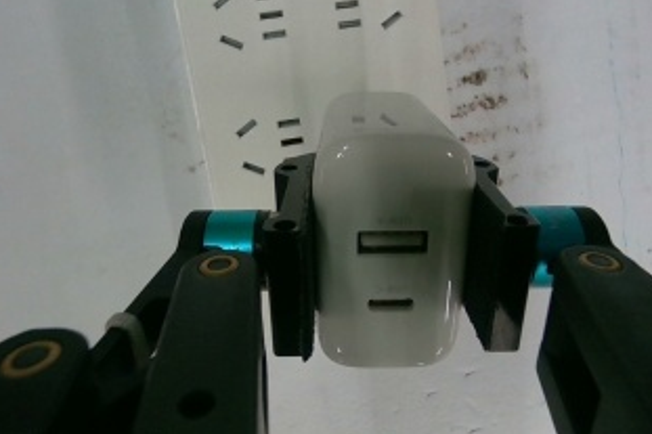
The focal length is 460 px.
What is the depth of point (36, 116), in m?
0.17
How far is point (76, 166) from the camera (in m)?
0.18
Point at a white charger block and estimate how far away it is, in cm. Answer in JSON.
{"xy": [395, 177], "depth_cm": 8.7}
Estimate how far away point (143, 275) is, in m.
0.19
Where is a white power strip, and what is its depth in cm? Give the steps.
Pixel: (309, 15)
Edges: (192, 77), (442, 48)
Size in the image = √((442 − 192)² + (77 − 48)²) = 252 px
Real size ≈ 8.4 cm
Distance from the camera = focal length × real size / size in the image = 460 × 8.4 / 252 = 15.3 cm
